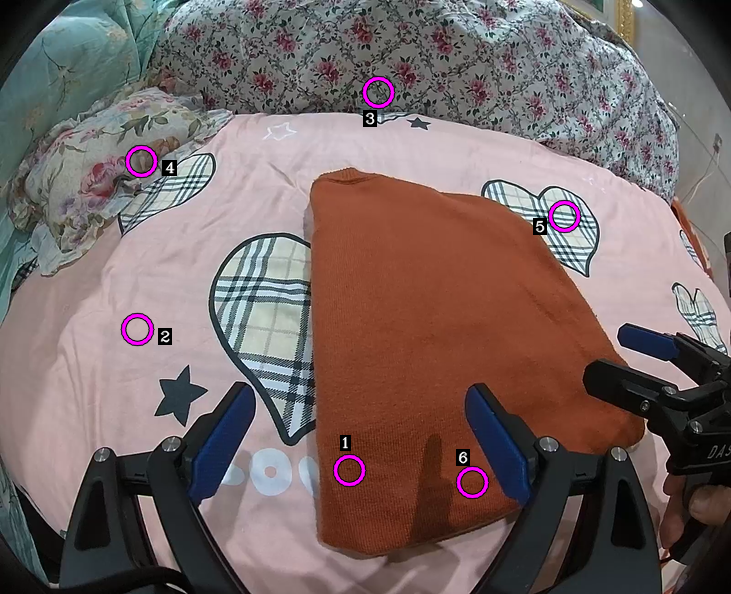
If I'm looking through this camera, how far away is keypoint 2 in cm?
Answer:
19.9 cm.
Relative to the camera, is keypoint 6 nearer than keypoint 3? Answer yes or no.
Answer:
Yes.
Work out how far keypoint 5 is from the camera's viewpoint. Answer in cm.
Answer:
33.3 cm.
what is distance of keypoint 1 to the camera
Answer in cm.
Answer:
12.5 cm.
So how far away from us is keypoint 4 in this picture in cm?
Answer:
33.9 cm.
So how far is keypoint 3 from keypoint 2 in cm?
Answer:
54.1 cm.
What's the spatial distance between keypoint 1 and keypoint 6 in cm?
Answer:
6.7 cm.
